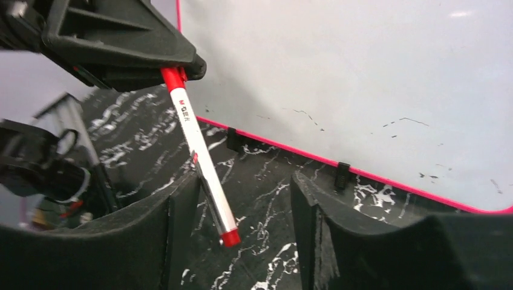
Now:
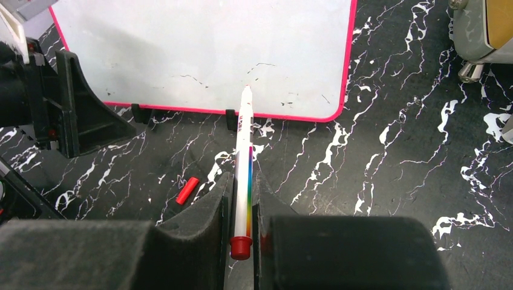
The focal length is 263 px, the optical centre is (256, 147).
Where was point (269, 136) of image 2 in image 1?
[386, 207]
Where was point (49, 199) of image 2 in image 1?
[123, 204]
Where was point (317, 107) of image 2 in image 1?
[477, 194]
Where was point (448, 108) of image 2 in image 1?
out of view
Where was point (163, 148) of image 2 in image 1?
[249, 184]
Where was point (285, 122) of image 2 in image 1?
[411, 195]
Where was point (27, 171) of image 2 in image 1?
[112, 168]
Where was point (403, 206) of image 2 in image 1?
out of view
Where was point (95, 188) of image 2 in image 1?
hidden
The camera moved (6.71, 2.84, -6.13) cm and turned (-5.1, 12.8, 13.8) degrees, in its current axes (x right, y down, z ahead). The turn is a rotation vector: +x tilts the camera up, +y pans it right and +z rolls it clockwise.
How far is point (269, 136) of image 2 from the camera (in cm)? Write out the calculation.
In image 1: (386, 207)
Lens distortion: small
With the camera's turn undone = (386, 207) rotated by (5.1, -12.8, -13.8) degrees = (325, 156)
Disparity in x = 325 - 269 = 56 px
Pixels from centre = 325 - 256 = 69 px
Depth = (focal length * move right - pixels from centre * move ahead) / disparity = (263 * 6.71 - 69 * (-6.13)) / 56 = (1764.73 - (-422.97)) / 56 = 2187.7 / 56 = 39.1 cm
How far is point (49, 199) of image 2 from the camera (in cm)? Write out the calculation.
In image 1: (123, 204)
Lens distortion: small
With the camera's turn undone = (123, 204) rotated by (5.1, -12.8, -13.8) degrees = (61, 228)
Disparity in y = 228 - 199 = 29 px
Pixels from centre = 228 - 147 = 81 px
Depth = (focal length * move down - pixels from centre * move ahead) / disparity = (263 * 2.84 - 81 * (-6.13)) / 29 = (746.92 - (-496.53)) / 29 = 1243.45 / 29 = 42.9 cm
